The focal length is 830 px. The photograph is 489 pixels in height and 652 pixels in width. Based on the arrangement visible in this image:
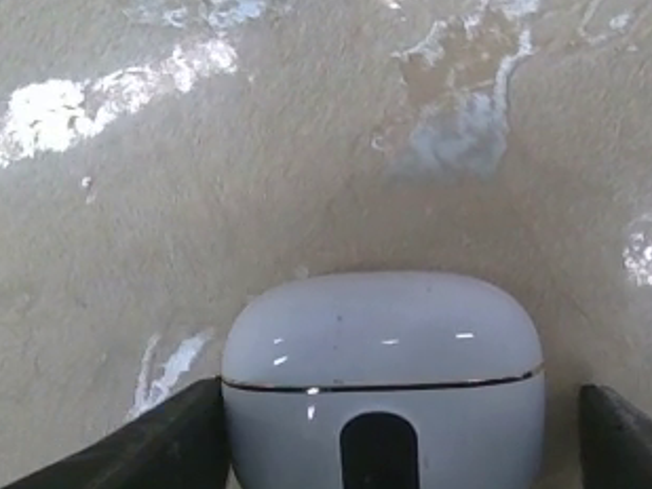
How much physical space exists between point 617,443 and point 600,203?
0.151ft

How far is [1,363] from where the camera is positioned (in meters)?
0.164

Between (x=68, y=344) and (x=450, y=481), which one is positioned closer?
(x=450, y=481)

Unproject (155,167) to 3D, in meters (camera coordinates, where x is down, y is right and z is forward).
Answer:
(-0.014, -0.030, 0.152)

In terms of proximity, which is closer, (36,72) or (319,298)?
(319,298)

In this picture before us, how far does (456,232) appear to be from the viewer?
0.475 ft

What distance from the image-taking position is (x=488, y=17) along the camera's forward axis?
0.138 m

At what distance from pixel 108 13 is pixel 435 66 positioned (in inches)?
2.25

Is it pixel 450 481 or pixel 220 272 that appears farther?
pixel 220 272

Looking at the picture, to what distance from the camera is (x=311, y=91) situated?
0.145 meters

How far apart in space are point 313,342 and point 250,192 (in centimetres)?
3.4

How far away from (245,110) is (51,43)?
1.40 inches

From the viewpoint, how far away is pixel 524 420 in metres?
0.127

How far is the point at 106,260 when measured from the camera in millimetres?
157

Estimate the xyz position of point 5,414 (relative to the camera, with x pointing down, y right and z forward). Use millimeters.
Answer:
(32, -60, 165)

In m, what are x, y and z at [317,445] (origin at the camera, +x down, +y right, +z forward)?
(0.032, -0.001, 0.129)

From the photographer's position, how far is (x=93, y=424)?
0.534ft

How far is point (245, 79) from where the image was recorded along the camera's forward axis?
0.147 meters

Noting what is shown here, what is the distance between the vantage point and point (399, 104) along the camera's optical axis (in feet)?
0.469

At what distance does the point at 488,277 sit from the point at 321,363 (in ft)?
0.119

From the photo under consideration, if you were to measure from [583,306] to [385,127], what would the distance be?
0.156ft
